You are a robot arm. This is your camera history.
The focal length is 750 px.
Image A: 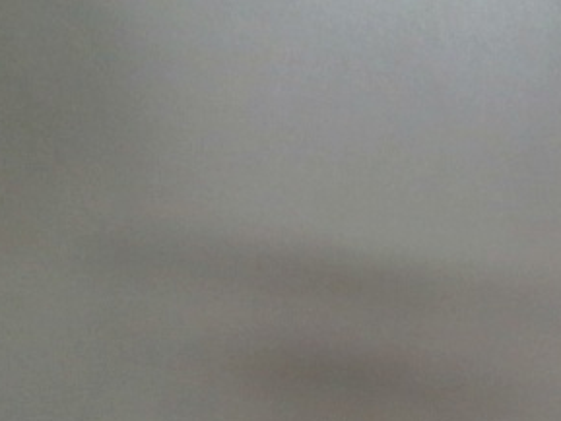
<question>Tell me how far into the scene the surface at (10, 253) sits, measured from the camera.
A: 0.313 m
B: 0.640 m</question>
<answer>B</answer>
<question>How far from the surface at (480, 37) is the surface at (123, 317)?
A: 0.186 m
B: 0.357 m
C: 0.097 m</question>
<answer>B</answer>
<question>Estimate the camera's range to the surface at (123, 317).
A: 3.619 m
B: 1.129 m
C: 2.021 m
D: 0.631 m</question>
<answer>D</answer>
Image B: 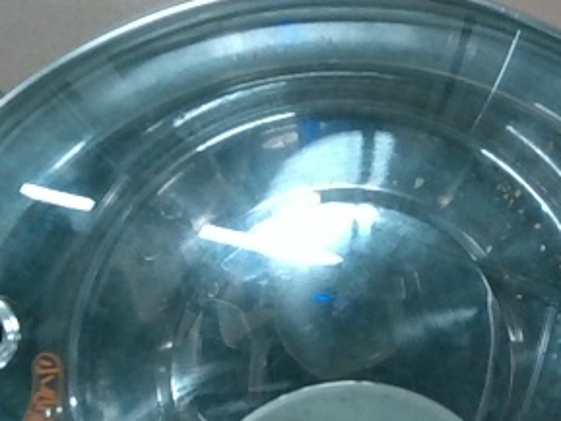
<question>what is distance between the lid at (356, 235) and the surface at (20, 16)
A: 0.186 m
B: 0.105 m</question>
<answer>A</answer>
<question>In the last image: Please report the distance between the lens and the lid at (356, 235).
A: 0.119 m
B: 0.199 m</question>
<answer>B</answer>
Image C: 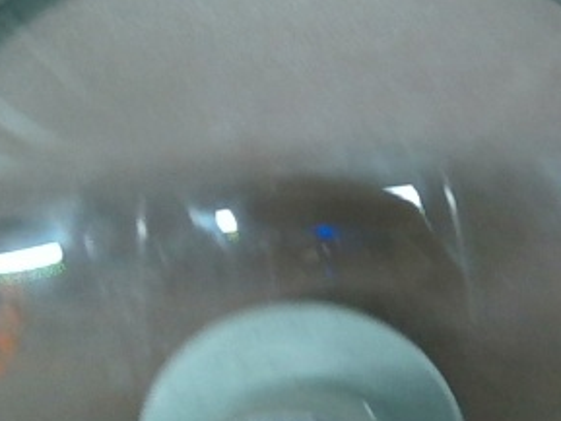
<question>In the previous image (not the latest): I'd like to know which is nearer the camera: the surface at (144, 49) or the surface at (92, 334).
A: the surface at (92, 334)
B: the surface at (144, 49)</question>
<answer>B</answer>
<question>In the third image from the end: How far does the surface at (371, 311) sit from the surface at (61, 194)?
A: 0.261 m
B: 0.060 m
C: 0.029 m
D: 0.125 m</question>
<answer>A</answer>
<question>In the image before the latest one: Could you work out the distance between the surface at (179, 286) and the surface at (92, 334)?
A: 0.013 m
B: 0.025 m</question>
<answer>B</answer>
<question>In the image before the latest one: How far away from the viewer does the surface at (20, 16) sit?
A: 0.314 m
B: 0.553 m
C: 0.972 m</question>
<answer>A</answer>
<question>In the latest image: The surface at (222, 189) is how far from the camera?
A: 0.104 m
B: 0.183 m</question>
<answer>B</answer>
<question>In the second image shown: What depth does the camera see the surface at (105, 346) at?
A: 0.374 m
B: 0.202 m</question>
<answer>B</answer>
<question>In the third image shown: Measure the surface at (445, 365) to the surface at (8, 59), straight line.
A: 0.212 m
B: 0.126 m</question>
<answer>B</answer>
